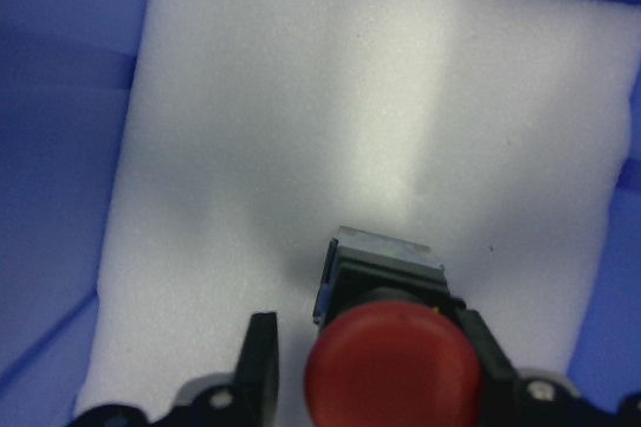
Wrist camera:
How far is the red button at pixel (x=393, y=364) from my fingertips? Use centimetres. Measured from the fingertips, the red button at pixel (x=393, y=364) is 3.2 centimetres away.
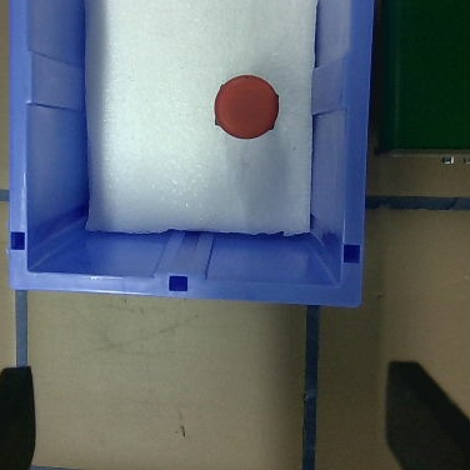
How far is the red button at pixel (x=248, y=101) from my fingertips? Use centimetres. Measured from the fingertips, the red button at pixel (x=248, y=101) is 21.3 centimetres away.
